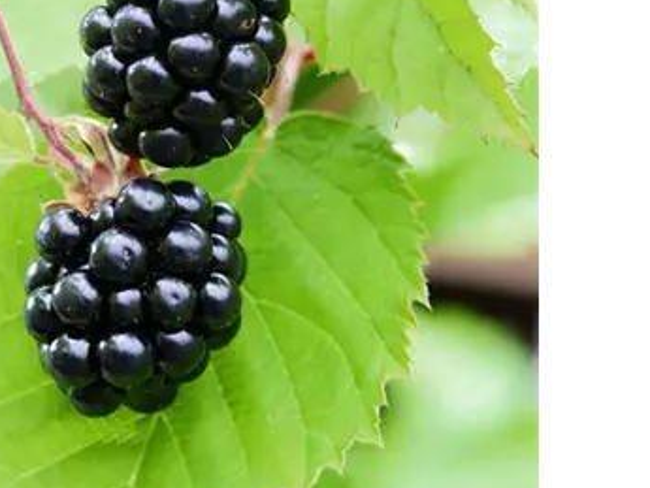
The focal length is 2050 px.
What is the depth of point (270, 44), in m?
0.17
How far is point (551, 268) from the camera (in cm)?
17.5
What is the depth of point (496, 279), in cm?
35.6
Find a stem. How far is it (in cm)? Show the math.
Pixel: (277, 108)
Edge pixels: (234, 202), (304, 44)
Span in the image = √((304 − 234)² + (202 − 44)²) = 173 px
Physical span ≈ 1.7 cm
Distance = focal length × physical span ÷ span in the image = 2050 × 1.7 ÷ 173 = 20.1 cm
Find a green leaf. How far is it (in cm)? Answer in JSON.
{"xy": [456, 456], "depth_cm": 37.0}
